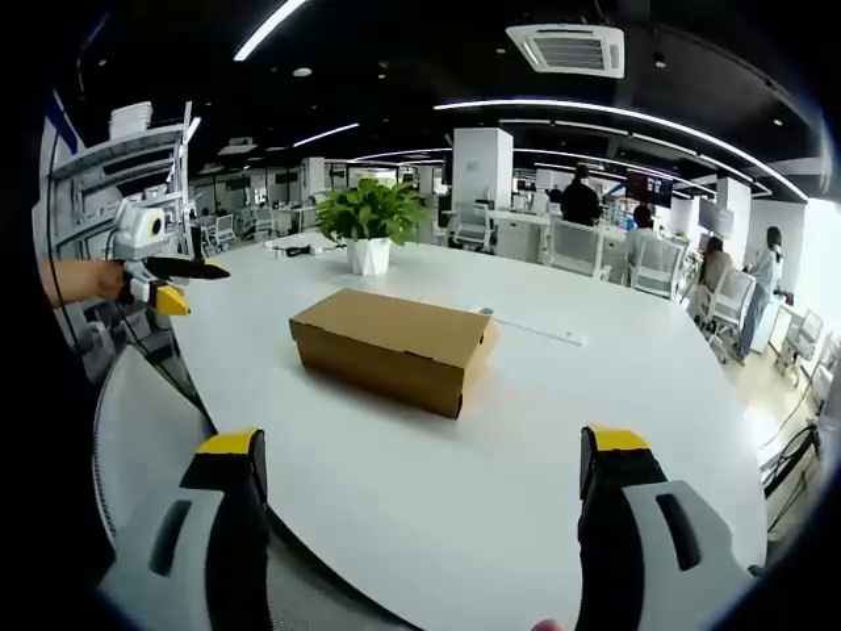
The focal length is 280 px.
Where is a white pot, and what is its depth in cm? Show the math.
Pixel: (365, 253)
Opposite edges: (349, 259), (388, 255)
Size in pixels = sqrt((388 - 349)^2 + (259 - 255)^2) = 39 px
True size ≈ 13.4 cm
Distance from the camera = focal length * true size / size in pixels = 280 * 13.4 / 39 = 96.2 cm
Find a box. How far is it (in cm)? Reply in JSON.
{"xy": [415, 354], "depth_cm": 34.3}
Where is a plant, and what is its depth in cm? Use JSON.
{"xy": [369, 210], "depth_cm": 77.3}
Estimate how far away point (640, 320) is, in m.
0.631
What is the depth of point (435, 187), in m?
5.734
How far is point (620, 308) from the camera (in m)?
0.707
